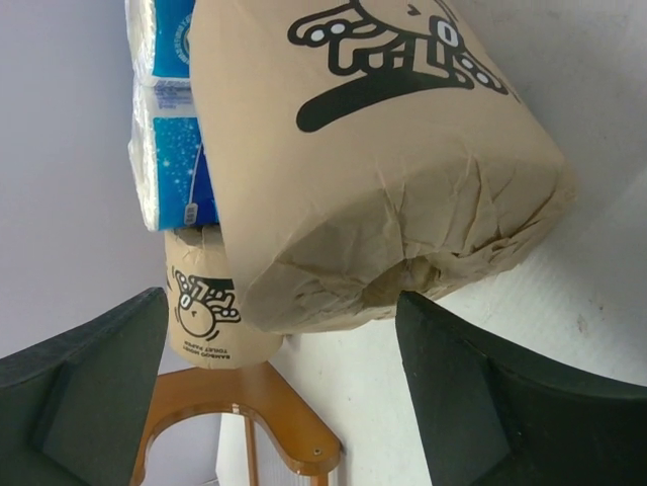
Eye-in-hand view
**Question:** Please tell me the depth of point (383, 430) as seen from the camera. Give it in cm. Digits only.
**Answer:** 27.1

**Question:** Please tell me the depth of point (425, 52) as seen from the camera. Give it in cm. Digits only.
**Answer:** 11.7

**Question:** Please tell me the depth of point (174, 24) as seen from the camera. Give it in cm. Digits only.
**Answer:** 21.6

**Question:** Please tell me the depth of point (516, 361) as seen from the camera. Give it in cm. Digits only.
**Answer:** 8.6

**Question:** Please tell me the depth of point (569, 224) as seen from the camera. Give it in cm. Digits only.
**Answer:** 15.1

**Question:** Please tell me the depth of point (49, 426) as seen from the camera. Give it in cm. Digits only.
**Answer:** 7.1

